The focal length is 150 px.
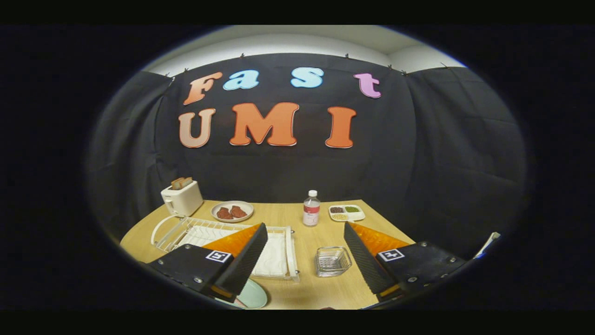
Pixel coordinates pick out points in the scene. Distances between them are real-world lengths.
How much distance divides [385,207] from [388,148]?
437 millimetres

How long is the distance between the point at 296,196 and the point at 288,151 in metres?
0.28

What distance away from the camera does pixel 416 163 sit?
2.445 ft

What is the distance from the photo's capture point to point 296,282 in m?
0.29

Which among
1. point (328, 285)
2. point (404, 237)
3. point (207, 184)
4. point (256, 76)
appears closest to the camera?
point (328, 285)

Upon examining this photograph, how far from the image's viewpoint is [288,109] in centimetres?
70.8

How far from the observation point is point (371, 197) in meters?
0.86

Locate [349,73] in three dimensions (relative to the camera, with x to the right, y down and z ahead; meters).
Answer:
(0.280, -0.663, 0.661)

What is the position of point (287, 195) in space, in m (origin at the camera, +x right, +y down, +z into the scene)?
(-0.077, 0.136, 0.825)

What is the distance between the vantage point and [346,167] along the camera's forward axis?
0.81m

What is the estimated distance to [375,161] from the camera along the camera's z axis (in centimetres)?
80.2

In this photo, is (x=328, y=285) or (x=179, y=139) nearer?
(x=328, y=285)

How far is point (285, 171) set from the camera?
0.79 m

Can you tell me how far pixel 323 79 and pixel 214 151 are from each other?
75.8cm

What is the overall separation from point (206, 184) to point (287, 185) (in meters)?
0.50

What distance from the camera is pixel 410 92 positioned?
2.171 feet

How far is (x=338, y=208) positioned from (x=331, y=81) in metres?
0.77

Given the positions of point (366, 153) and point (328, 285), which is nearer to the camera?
point (328, 285)

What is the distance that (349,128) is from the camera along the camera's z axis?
29.59 inches

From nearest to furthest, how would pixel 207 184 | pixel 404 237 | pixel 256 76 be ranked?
1. pixel 404 237
2. pixel 256 76
3. pixel 207 184

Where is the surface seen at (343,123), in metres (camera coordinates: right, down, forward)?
(0.222, -0.305, 0.742)

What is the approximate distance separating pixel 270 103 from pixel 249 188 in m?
0.53
